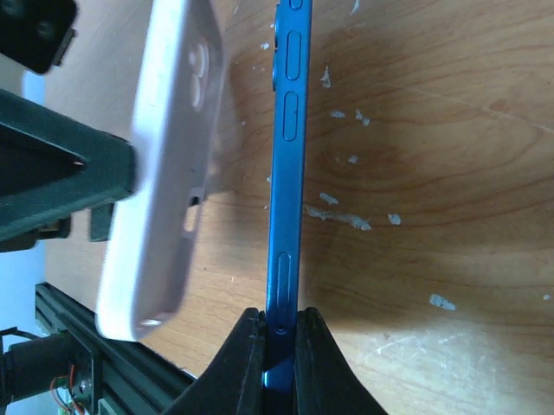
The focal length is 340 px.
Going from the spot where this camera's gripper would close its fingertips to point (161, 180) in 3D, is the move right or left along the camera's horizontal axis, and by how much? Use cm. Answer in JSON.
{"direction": "left", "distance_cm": 4.1}

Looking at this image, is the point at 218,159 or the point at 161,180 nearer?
the point at 161,180

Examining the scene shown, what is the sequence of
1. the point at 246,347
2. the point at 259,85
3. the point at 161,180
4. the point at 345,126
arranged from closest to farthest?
the point at 246,347 → the point at 161,180 → the point at 345,126 → the point at 259,85

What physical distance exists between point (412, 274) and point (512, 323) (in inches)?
1.25

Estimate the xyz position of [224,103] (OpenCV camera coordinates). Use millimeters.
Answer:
(-31, -61, 201)

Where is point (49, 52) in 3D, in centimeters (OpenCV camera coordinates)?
(-11.7, -7.9, 17.2)

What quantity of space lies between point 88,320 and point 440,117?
17.32 inches

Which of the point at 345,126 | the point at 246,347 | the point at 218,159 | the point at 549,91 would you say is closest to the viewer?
the point at 246,347

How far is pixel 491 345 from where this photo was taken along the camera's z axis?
3.98 inches

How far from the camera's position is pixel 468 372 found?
10.6 centimetres

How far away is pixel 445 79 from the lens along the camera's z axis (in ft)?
0.363

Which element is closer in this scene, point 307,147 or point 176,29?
point 176,29

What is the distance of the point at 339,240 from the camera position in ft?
0.464

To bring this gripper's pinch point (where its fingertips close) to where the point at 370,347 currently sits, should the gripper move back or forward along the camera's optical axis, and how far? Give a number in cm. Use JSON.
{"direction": "forward", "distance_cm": 3.5}

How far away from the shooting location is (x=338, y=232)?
0.464 ft

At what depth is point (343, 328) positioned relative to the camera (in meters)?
0.140

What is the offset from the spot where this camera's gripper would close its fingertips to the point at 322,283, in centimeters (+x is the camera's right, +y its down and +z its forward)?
(1.9, 0.1, 5.2)

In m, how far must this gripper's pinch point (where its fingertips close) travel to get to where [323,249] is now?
0.057

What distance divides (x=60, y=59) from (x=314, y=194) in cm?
15.5

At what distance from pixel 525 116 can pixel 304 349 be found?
0.291 feet

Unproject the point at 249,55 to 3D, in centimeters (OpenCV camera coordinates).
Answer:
(-1.5, -8.2, 18.4)

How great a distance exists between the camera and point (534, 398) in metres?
0.094

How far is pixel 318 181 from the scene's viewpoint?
149 mm

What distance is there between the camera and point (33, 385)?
1.229 feet

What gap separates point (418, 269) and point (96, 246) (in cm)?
36.6

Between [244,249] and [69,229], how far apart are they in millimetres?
112

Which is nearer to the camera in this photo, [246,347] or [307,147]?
[246,347]
